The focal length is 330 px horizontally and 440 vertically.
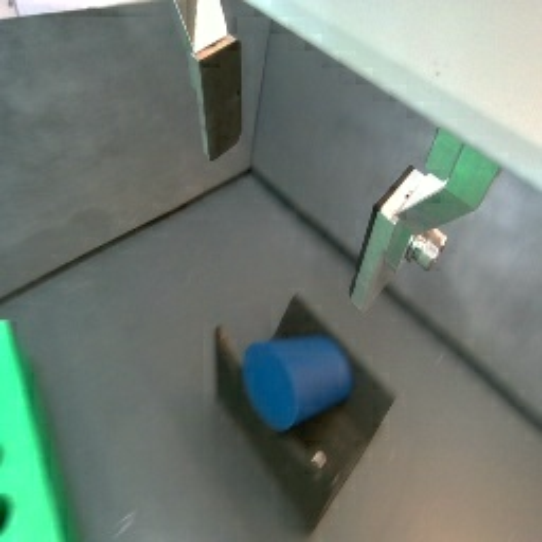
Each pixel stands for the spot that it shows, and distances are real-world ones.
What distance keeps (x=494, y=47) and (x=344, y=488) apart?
275mm

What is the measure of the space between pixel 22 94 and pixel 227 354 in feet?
1.055

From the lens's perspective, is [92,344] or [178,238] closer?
[92,344]

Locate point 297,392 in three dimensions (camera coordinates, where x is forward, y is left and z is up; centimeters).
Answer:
(22.4, -2.2, -6.0)

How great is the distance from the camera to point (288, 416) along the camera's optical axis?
222 mm

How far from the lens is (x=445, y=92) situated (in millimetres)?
66

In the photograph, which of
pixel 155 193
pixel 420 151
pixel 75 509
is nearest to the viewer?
pixel 75 509

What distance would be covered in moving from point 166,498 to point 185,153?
13.00 inches

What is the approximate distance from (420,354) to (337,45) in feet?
1.110

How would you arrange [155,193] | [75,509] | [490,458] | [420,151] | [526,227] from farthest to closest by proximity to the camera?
1. [155,193]
2. [420,151]
3. [526,227]
4. [490,458]
5. [75,509]

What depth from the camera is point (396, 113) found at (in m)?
0.430

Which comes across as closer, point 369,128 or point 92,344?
point 92,344

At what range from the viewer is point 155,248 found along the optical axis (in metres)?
0.416

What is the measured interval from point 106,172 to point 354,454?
1.192 ft

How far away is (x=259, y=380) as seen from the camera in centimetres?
23.8

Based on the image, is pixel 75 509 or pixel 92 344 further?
pixel 92 344

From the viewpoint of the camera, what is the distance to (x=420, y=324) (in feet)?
1.263

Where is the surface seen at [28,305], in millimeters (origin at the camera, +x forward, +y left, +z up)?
(350, 252, -26)

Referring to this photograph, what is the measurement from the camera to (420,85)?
0.069 meters

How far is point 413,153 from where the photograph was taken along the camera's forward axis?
0.413 m

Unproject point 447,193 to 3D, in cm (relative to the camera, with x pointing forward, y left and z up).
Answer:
(8.9, -5.0, 1.6)

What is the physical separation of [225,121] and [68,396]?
0.259 m

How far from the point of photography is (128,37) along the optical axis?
42.3cm
